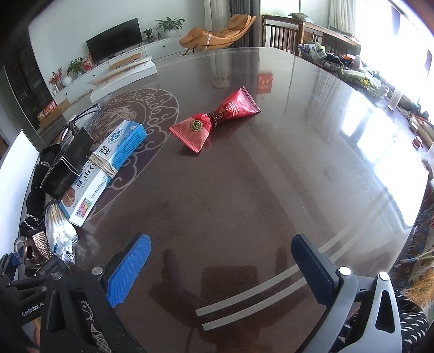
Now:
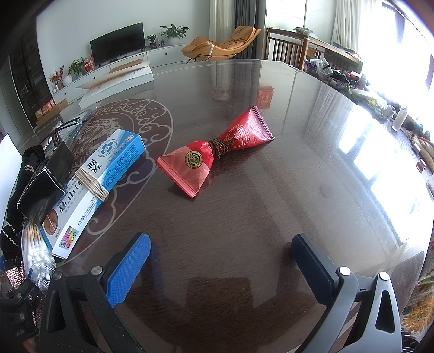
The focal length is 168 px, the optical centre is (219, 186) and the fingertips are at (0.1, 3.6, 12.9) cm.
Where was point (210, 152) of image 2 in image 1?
[208, 120]
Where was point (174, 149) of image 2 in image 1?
[181, 120]
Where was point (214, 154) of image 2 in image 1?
[212, 122]
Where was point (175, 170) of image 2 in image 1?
[183, 134]
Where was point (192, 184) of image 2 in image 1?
[196, 144]
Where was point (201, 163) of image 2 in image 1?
[202, 128]
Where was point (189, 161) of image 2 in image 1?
[193, 127]
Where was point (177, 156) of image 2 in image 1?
[184, 124]
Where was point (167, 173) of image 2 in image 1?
[177, 137]
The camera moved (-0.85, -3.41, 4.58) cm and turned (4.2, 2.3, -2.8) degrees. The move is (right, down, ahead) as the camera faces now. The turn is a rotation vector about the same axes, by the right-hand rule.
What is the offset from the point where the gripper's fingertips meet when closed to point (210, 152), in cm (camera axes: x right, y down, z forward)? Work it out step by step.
Match in image 1: (208, 120)
Lens distortion: too large to triangulate
Depth by eye ≈ 14.1 cm
Right of the camera = (x - centre x) × depth / focal length = (210 - 219) × 14.1 / 168 = -0.8 cm
Down from the camera = (y - centre y) × depth / focal length = (152 - 186) × 14.1 / 168 = -2.9 cm
Offset = (right, down, depth) - fingertips = (-0.8, -2.9, 14.1) - (0.1, 3.6, 12.9) = (-0.9, -6.5, 1.2) cm
Would the fingertips close on that exact spot? no
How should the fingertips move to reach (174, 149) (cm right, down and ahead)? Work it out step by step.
Match in image 1: (181, 120)
Lens distortion: too large to triangulate
Depth by eye ≈ 17.5 cm
Right of the camera ≈ -5.0 cm
Down from the camera ≈ -4.1 cm
Offset = (right, down, depth) - fingertips = (-5.0, -4.1, 17.5) - (0.1, 3.6, 12.9) = (-5.1, -7.7, 4.6) cm
Would the fingertips close on that exact spot? no
